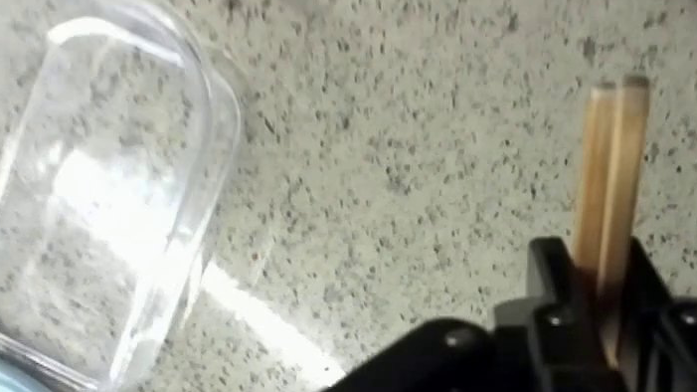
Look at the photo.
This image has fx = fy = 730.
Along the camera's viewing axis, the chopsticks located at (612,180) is 5.5 inches out.
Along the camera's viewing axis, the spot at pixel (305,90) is 13.0 inches out.
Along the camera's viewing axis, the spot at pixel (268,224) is 13.2 inches out.
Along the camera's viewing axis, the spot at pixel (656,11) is 11.3 inches out.
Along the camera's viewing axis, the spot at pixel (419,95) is 12.4 inches out.
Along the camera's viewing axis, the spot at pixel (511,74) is 12.0 inches out.
